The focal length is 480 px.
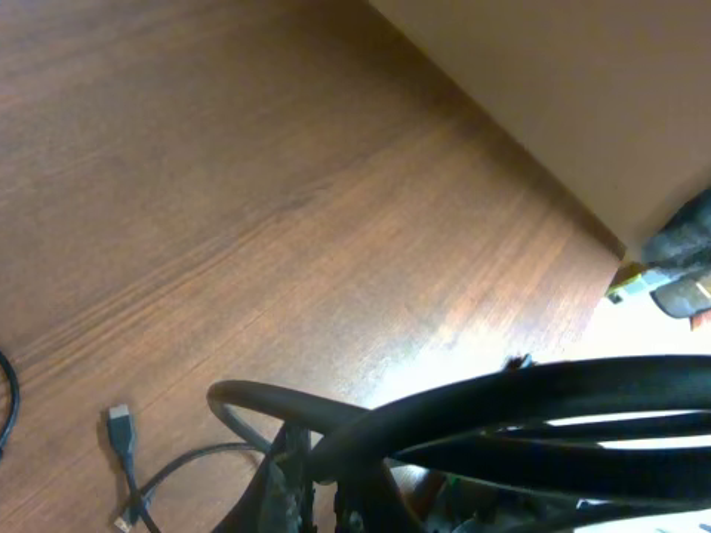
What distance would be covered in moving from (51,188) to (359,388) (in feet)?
1.24

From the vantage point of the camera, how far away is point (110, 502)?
37.3cm

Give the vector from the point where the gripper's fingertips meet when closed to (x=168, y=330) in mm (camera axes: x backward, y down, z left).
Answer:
(-358, 28, 175)

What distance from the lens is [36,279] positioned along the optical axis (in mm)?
426

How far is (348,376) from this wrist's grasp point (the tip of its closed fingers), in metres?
0.42

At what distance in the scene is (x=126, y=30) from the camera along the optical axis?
606mm

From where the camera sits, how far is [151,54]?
0.60 metres

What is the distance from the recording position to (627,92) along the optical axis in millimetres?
708

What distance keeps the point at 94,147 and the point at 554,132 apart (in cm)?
68.0

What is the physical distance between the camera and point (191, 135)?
0.57 m

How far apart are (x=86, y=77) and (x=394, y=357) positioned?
1.590ft

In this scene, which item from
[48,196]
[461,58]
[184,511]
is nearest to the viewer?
[184,511]

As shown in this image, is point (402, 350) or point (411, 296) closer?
point (402, 350)

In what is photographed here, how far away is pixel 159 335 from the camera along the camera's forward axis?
448 millimetres

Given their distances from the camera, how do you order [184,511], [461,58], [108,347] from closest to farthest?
[184,511] → [108,347] → [461,58]

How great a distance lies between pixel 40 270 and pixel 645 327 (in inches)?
93.98

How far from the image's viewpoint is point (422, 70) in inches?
32.71

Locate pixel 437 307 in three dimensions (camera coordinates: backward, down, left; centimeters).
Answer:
(-60.2, 5.1, -10.1)

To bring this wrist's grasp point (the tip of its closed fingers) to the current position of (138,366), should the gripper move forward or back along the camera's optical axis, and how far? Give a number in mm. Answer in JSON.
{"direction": "forward", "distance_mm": 333}

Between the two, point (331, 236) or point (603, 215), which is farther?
point (603, 215)

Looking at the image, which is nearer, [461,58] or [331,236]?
[331,236]

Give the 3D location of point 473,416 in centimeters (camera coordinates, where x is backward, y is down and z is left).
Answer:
(-7.5, 2.3, -1.8)

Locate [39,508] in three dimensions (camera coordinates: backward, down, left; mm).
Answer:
(-353, 185, 241)

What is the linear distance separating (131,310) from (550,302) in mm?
544

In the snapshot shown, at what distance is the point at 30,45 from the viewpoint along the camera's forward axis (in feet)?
1.76

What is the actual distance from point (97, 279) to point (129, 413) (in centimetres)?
13.3

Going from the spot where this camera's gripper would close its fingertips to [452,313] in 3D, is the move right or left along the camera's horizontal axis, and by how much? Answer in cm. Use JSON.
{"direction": "right", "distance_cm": 12.6}
